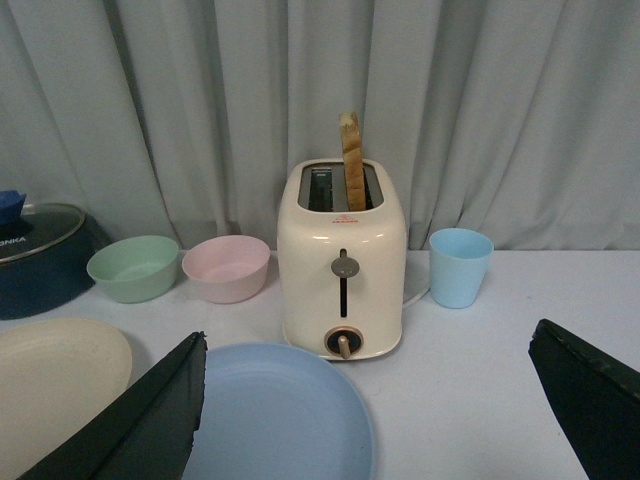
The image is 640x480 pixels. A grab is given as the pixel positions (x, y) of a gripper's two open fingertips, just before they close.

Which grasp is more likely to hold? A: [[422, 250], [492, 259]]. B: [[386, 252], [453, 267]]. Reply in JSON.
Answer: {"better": "A", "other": "blocked"}

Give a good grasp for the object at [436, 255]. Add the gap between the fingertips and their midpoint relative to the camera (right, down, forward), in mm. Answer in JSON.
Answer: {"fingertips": [[421, 253], [495, 268]], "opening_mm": 90, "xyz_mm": [172, 20, 501]}

